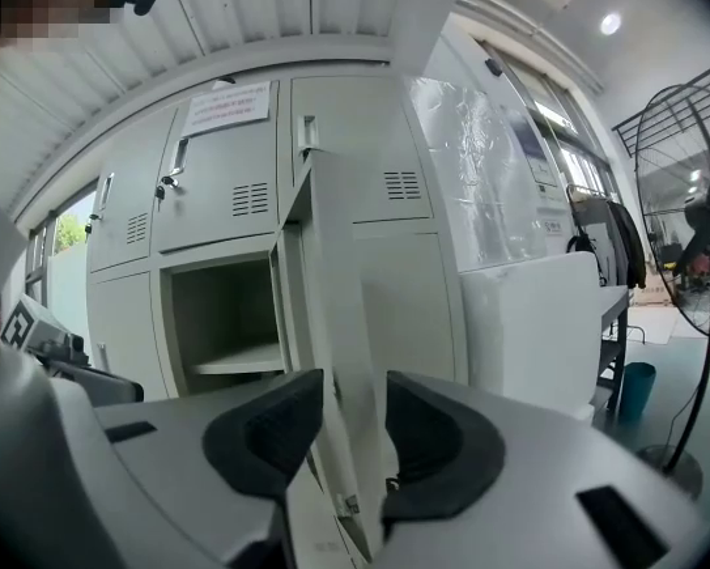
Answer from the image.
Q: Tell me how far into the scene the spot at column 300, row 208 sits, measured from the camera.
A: 0.144 m
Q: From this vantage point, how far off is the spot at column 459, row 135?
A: 0.472 m
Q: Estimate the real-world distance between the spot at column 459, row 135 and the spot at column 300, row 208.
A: 0.629 m
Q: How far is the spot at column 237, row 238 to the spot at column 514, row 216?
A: 0.740 m
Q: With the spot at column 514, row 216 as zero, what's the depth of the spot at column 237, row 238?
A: -0.175 m
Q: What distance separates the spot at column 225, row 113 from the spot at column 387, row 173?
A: 0.401 m
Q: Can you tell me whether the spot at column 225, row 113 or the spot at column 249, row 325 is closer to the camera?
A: the spot at column 225, row 113
